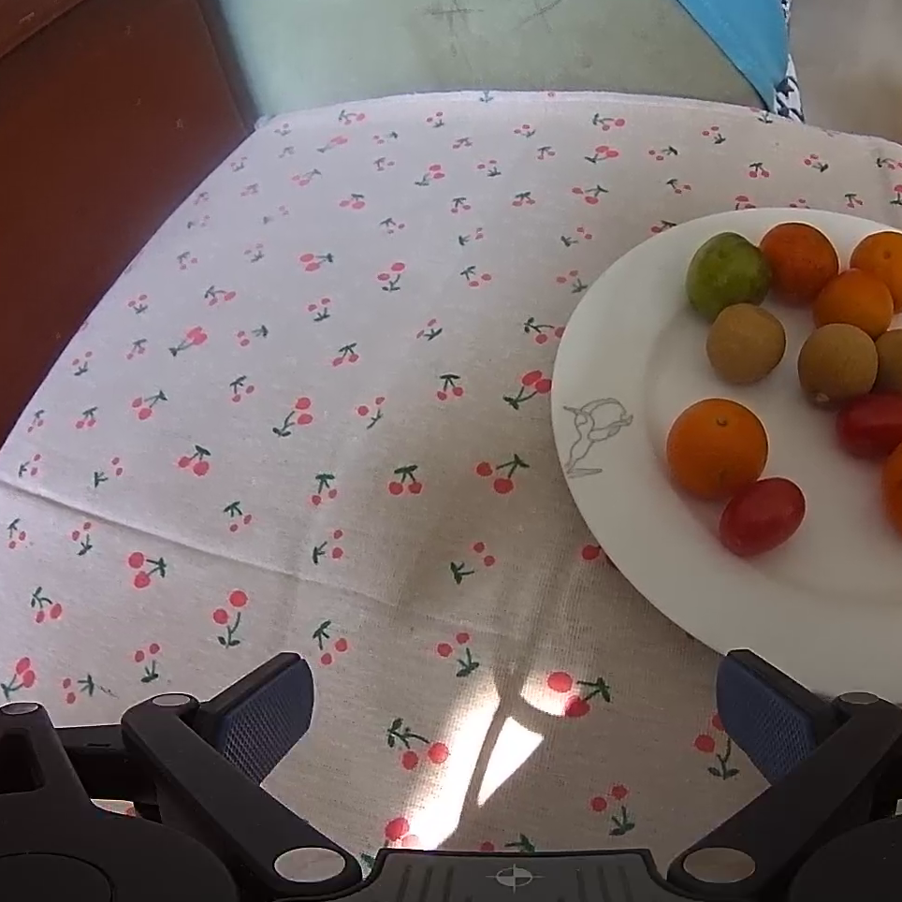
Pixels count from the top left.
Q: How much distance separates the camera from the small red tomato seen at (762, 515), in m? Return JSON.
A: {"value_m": 0.189}
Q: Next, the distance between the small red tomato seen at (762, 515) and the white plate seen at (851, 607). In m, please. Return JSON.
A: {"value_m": 0.037}
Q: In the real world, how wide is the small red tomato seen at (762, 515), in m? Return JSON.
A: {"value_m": 0.019}
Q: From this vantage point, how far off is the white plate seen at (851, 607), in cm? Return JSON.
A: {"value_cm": 18.0}
